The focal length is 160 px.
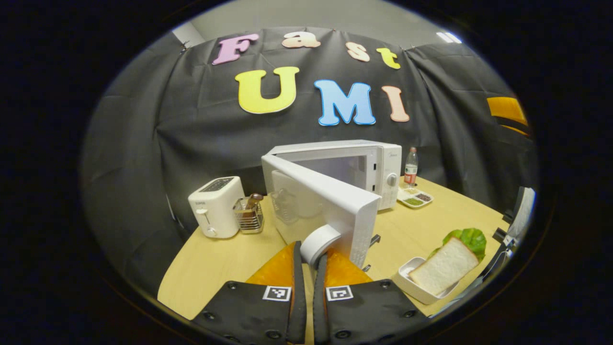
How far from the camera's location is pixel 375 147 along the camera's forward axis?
44.7 centimetres

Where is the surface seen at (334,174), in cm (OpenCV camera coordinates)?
(10.2, -0.4, 57.1)

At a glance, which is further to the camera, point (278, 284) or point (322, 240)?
point (322, 240)

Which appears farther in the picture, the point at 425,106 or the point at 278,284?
the point at 425,106

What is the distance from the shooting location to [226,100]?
623 mm

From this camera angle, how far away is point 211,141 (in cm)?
64.7

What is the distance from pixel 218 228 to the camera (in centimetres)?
40.0

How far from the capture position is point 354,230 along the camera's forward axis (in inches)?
4.19

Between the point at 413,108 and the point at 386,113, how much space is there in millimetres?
297

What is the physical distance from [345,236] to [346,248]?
1.5 cm

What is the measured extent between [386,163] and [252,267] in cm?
52.1

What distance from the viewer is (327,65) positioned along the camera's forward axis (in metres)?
0.687

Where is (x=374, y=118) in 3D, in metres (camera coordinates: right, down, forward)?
(0.416, -0.397, 0.816)

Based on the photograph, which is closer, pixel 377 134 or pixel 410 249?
pixel 410 249

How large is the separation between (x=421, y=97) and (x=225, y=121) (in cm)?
140.1

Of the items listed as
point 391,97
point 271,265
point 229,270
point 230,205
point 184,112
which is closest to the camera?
point 271,265

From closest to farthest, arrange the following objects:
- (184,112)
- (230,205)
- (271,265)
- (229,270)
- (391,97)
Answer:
(271,265) < (229,270) < (230,205) < (184,112) < (391,97)

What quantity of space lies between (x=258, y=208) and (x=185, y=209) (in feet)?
1.972

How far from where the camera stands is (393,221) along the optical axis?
17.62 inches

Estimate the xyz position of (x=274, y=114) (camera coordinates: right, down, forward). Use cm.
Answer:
(-16.5, -35.0, 70.3)

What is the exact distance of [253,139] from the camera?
70.7 cm

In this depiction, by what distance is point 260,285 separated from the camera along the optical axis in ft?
0.211

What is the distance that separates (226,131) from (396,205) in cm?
86.8
